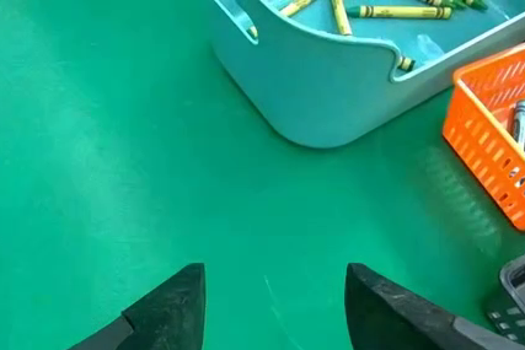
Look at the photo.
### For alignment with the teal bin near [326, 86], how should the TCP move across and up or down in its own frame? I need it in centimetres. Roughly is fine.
right: 3 centimetres / up: 5 centimetres

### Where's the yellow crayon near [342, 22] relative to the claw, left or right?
right

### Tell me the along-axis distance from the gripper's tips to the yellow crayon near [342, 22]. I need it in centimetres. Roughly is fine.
27 centimetres

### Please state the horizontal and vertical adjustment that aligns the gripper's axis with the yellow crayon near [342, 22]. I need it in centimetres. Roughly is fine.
right: 7 centimetres / up: 9 centimetres

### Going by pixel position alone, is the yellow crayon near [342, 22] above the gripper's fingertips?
yes

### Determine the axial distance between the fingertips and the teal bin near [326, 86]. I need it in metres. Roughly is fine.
0.13 metres

